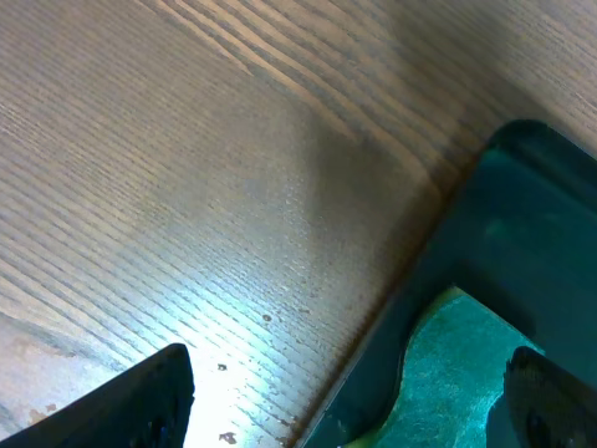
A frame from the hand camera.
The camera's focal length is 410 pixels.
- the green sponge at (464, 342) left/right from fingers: right: 6 cm
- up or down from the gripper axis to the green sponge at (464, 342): down
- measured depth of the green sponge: 22 cm
